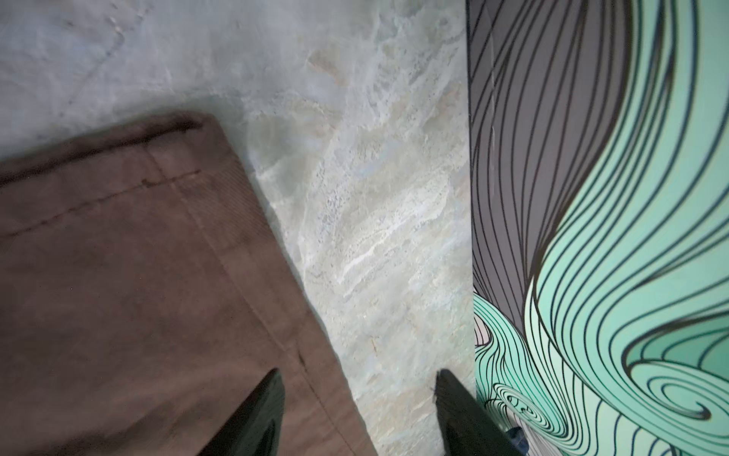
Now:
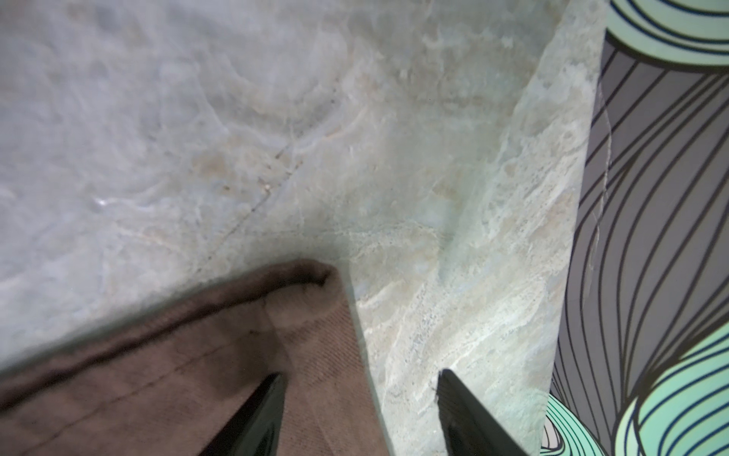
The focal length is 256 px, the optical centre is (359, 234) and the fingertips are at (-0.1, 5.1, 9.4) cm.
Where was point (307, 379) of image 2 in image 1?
[218, 243]
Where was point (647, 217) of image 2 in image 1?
[523, 106]
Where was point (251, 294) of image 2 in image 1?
[132, 139]
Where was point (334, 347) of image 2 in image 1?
[239, 213]
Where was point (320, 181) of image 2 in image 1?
[179, 32]
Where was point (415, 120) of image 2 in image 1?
out of view
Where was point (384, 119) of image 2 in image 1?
out of view
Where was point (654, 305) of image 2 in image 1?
[536, 188]
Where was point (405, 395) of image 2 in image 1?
[326, 277]
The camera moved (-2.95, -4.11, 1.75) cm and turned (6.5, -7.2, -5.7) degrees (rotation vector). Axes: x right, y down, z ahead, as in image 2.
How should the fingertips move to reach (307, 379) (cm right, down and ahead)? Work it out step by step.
Match in image 1: (218, 243)
Lens distortion: small
Without the rotation = (218, 243) rotated by (-6.5, 7.2, 5.7) degrees = (255, 259)
Parallax in y = 259 − 379 = -120 px
Pixels from centre = 259 − 234 = 25 px
Depth = (focal length × move down − pixels from centre × move ahead) / parallax = (256 × (-4.11) − 25 × 1.75) / (-120) = (-1052.16 − 43.75) / (-120) = -1095.91 / (-120) = 9.1 cm
Right of the camera ≈ -1.8 cm
Down from the camera ≈ 4.8 cm
Offset = (right, down, depth) − fingertips = (-1.8, 4.8, 9.1) − (-0.1, 5.1, 9.4) = (-1.7, -0.3, -0.3) cm
Between the fingers? yes
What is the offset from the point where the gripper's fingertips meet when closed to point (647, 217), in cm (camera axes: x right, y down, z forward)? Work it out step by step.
Match in image 1: (523, 106)
Lens distortion: small
Without the rotation = (523, 106) rotated by (-6.5, 7.2, 5.7) degrees = (575, 149)
Parallax in x = 575 − 647 = -72 px
Pixels from centre = 575 − 359 = 216 px
Depth = (focal length × move right − pixels from centre × move ahead) / parallax = (256 × (-2.95) − 216 × 1.75) / (-72) = (-755.2 − 378) / (-72) = -1133.2 / (-72) = 15.7 cm
Right of the camera = (x − centre x) × depth / focal length = (647 − 359) × 15.7 / 256 = 17.7 cm
Down from the camera = (y − centre y) × depth / focal length = (217 − 234) × 15.7 / 256 = -1.0 cm
Offset = (right, down, depth) − fingertips = (17.7, -1.0, 15.7) − (-0.1, 5.1, 9.4) = (17.8, -6.1, 6.3) cm
Between the fingers? no
